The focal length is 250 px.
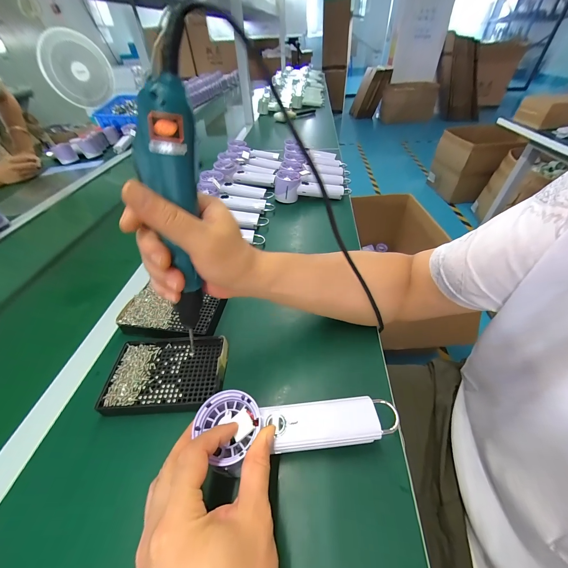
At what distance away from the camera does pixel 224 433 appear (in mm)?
211

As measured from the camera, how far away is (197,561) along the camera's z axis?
0.138m

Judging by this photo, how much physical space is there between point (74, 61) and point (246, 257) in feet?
6.655

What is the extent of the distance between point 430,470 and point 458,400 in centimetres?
10.8

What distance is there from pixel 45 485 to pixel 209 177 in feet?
2.105

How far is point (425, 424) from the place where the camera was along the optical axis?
387mm

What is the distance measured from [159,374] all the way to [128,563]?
0.171 metres

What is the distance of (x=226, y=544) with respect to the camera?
5.83 inches

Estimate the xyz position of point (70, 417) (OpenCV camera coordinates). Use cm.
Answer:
(-25.7, 16.1, 29.9)

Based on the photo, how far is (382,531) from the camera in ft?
0.714

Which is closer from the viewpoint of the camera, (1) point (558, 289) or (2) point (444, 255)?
(1) point (558, 289)

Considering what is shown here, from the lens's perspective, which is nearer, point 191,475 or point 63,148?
point 191,475

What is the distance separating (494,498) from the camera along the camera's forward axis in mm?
277

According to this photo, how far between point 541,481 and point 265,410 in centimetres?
27.1

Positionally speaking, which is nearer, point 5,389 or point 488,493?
point 488,493

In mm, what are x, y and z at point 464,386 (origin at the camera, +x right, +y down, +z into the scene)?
(262, 148, 360)

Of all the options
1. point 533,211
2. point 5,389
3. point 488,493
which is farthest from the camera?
point 5,389

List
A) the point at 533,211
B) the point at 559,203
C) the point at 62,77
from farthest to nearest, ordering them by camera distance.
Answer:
the point at 62,77 → the point at 533,211 → the point at 559,203

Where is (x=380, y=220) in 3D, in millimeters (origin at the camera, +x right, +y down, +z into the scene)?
(550, -363, 1422)

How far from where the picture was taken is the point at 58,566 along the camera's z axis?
223mm

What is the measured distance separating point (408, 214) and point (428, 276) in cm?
126.3

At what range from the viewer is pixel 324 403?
255mm

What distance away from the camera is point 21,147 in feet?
3.347
